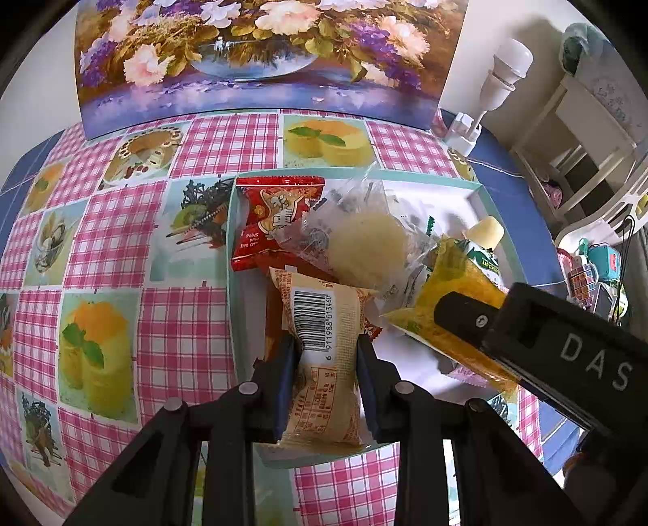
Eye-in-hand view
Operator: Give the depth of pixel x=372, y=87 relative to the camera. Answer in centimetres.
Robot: 27 centimetres
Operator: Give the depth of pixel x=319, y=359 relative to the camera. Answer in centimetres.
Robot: 11 centimetres
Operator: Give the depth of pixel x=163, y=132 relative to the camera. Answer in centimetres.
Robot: 24 centimetres
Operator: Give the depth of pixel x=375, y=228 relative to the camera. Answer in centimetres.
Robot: 16 centimetres
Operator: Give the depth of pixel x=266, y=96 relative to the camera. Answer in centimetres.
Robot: 27 centimetres
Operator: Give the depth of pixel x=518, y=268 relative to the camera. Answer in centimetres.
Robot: 22 centimetres
